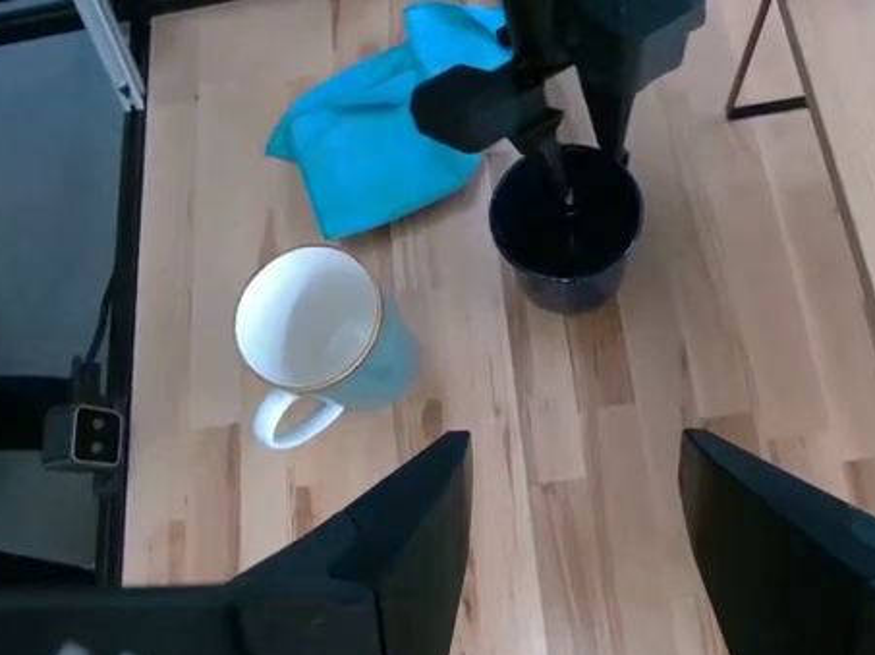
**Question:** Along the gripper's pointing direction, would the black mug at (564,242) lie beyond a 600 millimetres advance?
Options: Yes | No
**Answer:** No

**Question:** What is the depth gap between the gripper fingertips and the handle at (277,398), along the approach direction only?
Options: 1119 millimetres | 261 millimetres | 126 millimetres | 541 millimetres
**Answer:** 261 millimetres

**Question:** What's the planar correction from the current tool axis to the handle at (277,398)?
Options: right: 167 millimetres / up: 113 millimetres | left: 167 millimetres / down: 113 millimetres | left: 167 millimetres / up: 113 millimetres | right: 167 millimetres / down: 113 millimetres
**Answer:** left: 167 millimetres / down: 113 millimetres

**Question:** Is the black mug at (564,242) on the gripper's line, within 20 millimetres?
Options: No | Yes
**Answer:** No

